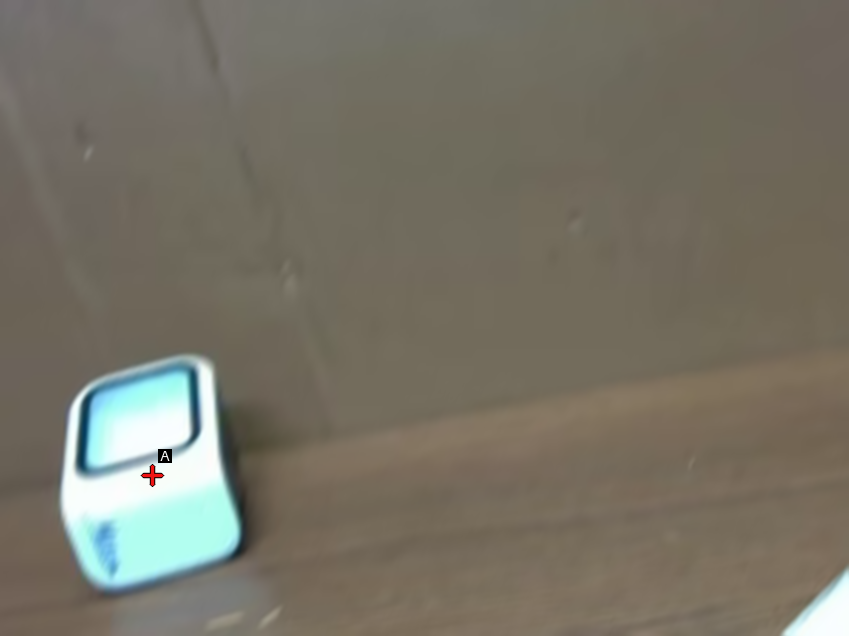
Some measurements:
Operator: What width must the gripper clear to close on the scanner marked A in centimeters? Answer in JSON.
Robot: {"answer_cm": 9.3}
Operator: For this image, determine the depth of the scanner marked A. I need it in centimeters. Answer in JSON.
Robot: {"answer_cm": 50.3}
